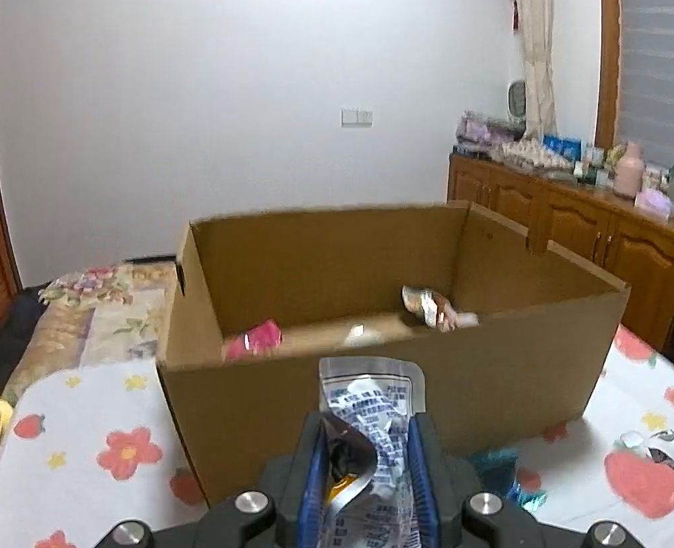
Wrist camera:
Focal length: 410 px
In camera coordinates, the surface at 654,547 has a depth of 0.16 metres.
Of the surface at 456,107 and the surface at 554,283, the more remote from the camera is the surface at 456,107.
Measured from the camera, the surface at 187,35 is 1.64 metres away.
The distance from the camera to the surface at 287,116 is 1.96 metres.
